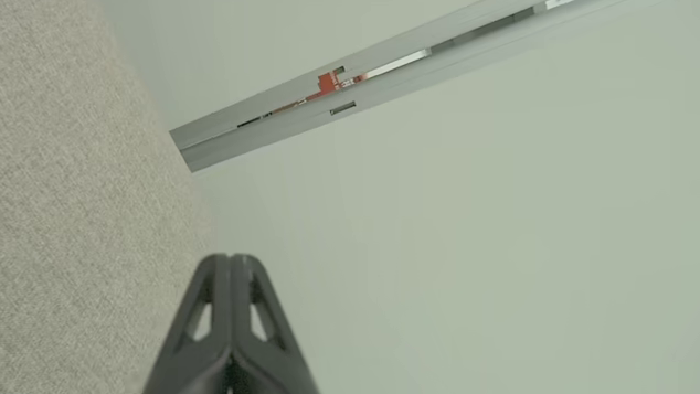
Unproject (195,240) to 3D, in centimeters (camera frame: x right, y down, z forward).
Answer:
(-10.7, 3.0, 37.1)

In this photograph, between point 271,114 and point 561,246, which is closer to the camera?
point 271,114

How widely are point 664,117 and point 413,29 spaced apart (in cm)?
36.3

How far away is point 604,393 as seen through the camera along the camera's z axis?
109.1cm

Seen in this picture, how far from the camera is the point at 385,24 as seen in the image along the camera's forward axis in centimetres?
71.0

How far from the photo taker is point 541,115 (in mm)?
802

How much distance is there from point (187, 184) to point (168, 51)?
362mm

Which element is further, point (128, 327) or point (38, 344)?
point (128, 327)

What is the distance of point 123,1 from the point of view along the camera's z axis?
649 millimetres

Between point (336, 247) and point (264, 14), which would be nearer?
point (264, 14)

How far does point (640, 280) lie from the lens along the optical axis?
965 mm

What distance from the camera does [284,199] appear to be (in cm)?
81.6

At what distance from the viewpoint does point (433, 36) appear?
2.389 feet

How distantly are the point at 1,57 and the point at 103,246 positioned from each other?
0.327 ft

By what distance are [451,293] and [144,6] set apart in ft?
2.10

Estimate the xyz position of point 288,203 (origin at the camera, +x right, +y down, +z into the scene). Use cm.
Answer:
(-9.1, 0.9, 82.1)

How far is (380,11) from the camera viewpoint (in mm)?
701

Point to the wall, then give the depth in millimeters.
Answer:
[557, 283], 948 millimeters
